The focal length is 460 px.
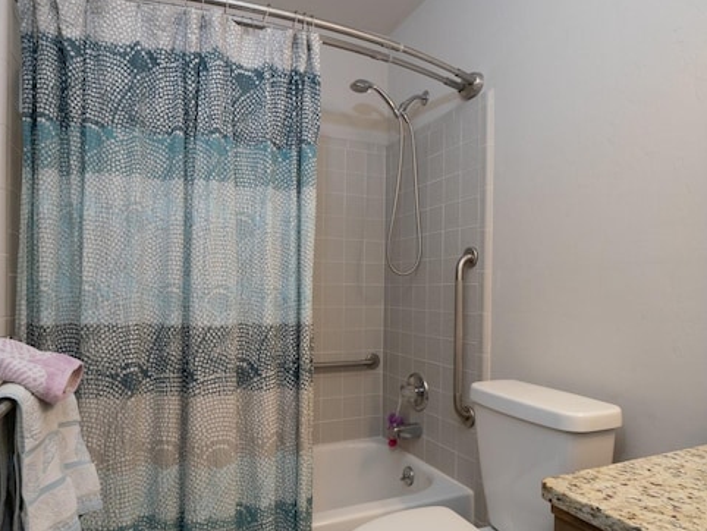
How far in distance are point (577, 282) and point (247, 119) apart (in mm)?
1086

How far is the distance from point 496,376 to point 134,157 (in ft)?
4.44

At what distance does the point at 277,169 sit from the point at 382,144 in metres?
1.12

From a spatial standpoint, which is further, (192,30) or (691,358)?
(192,30)

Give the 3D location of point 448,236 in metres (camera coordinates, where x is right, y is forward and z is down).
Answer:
(0.39, 1.89, -0.11)

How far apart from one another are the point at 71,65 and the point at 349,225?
134cm

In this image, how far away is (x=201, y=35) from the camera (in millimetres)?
1361

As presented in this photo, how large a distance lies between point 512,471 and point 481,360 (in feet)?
1.59

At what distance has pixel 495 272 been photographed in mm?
1646

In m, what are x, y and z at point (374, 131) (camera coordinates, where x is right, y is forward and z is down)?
(0.11, 2.41, -0.69)

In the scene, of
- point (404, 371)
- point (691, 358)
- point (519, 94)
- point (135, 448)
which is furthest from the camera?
point (404, 371)

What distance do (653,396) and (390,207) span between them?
1522 mm

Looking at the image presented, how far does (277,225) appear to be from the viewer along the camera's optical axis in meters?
1.43

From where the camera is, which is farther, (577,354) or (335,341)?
(335,341)

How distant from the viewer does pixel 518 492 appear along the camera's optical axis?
1.21 m

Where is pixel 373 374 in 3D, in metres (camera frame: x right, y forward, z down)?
(0.10, 2.34, 0.57)

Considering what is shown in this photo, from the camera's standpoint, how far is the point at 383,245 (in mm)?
2399

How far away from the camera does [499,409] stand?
1.25m

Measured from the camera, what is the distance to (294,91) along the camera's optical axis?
1.47m

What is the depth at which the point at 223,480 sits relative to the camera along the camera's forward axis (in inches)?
49.9

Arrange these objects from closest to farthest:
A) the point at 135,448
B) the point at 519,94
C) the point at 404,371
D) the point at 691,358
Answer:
the point at 691,358, the point at 135,448, the point at 519,94, the point at 404,371

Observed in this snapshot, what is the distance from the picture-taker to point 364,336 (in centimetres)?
233

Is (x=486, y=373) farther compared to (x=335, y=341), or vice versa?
(x=335, y=341)
